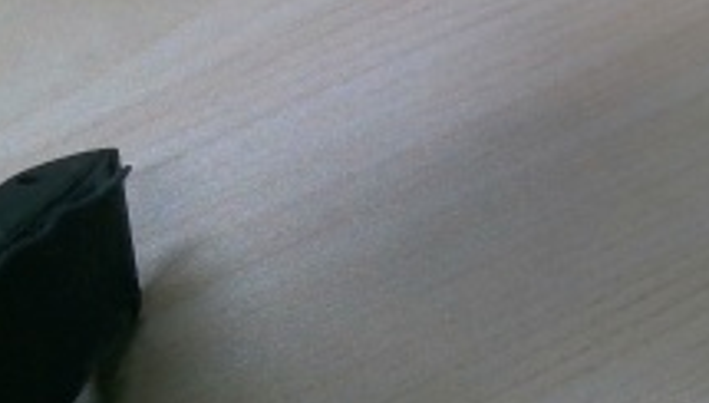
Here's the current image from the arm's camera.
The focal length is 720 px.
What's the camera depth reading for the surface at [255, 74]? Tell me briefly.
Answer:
Around 115 millimetres.
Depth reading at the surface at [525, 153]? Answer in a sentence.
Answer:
That's 107 millimetres.
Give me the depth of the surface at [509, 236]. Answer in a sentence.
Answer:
That's 102 millimetres.
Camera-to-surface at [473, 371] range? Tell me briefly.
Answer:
Looks like 96 millimetres.
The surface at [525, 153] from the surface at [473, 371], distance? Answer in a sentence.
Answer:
They're about 33 millimetres apart.
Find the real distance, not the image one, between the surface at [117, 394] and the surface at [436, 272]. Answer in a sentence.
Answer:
They're about 45 millimetres apart.
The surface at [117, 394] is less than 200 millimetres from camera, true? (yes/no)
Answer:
yes
